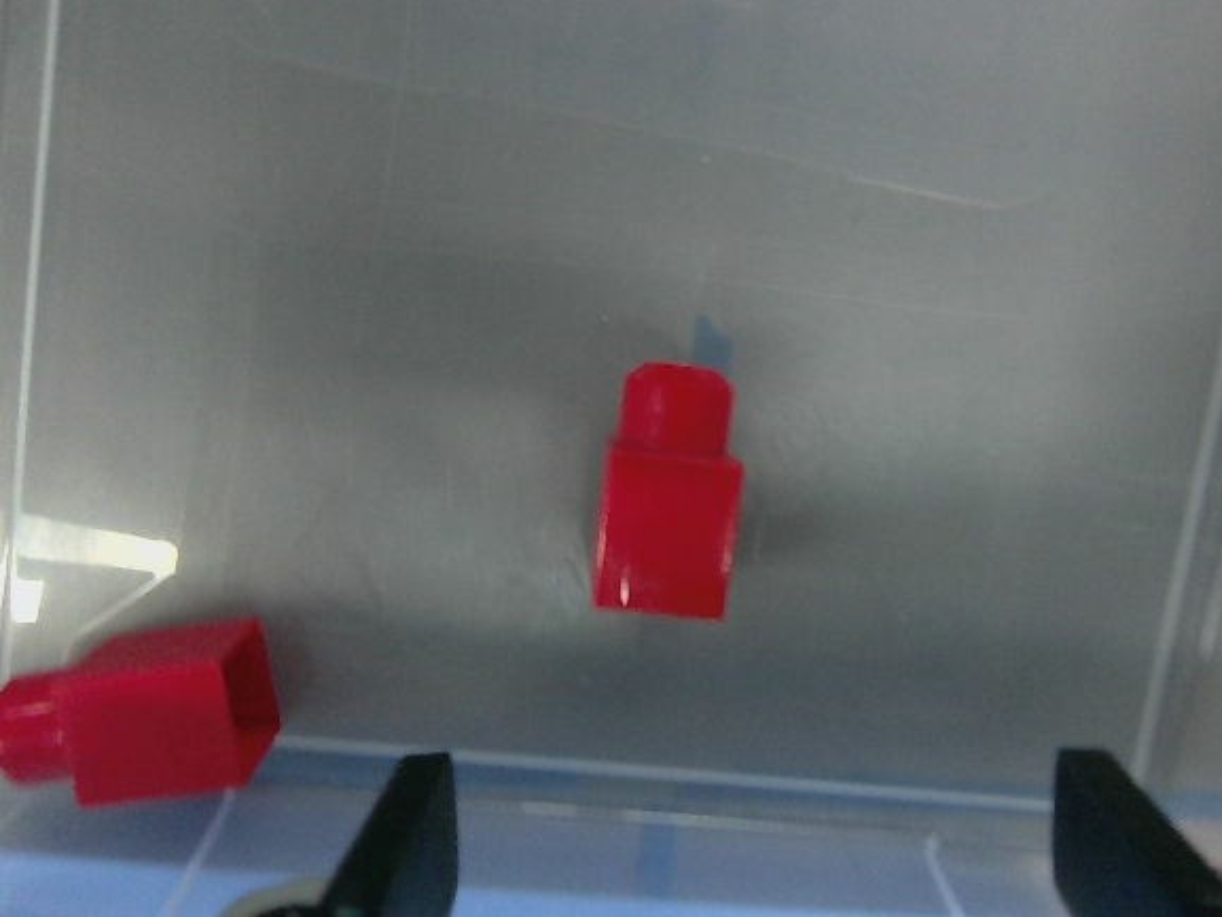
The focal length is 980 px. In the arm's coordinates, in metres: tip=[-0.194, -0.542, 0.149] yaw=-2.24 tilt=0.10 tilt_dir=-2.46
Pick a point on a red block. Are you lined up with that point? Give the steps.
Red block: pixel (670, 483)
Spot straight below the gripper: (684, 561)
Gap right in the image ≈ -0.008 m
Gap up in the image ≈ 0.032 m
Image right, in the arm's axes = (cos(yaw), sin(yaw)) = (cos(-2.24), sin(-2.24)) = (-0.620, -0.784)
Image up, in the arm's axes = (-sin(yaw), cos(yaw)) = (0.784, -0.620)
Move = gap right · image right + gap up · image up = -0.008 · (-0.620, -0.784) + 0.032 · (0.784, -0.620) = (0.030, -0.014) m
New position = tip + move = (-0.194, -0.542) + (0.030, -0.014) = (-0.164, -0.556) m
Length of the move = √(0.030² + (-0.014)²) = 0.033 m
Lined up (within 0.02 m)? 0.033 ≥ 0.02, so no
